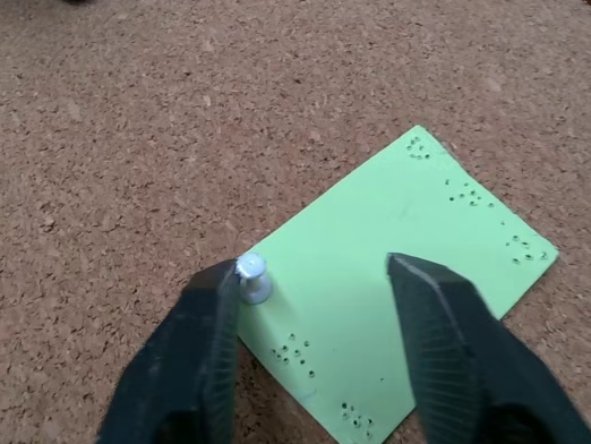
closer to camera: the spot at pixel (199, 158) or the spot at pixel (15, 396)? Reply in plain English.
I'd say the spot at pixel (15, 396).
the depth at the spot at pixel (476, 101)? A rough figure will do. Reply in plain English.
The spot at pixel (476, 101) sits about 144 mm away.
Judging from the image, how far is the spot at pixel (15, 396) from the spot at pixel (11, 285)? A rough figure will do. Reply in plain English.
27 mm or so.
